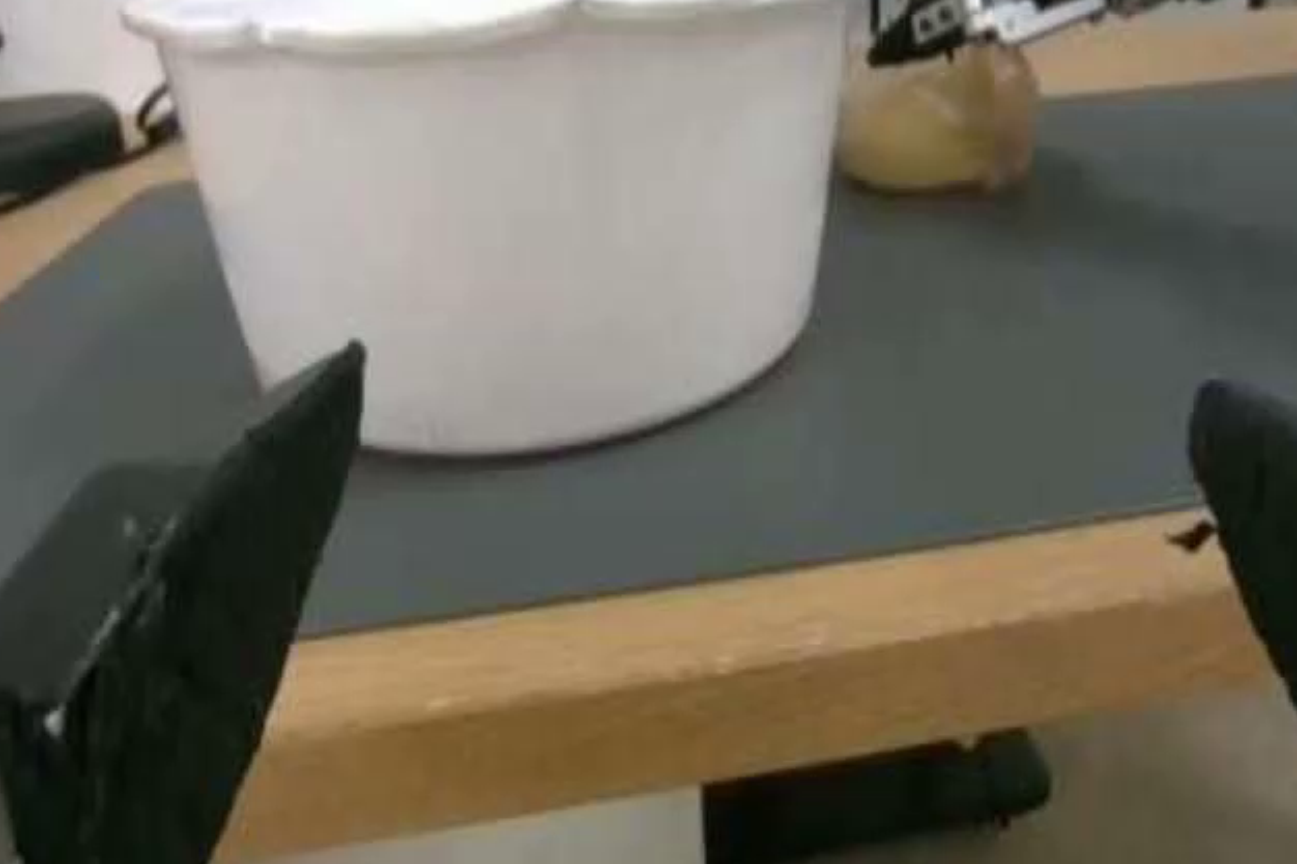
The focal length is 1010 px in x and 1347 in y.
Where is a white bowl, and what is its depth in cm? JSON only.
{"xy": [527, 164], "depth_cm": 24.9}
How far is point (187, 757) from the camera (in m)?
0.090
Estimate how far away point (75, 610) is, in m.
0.082
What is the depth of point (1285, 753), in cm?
133.3
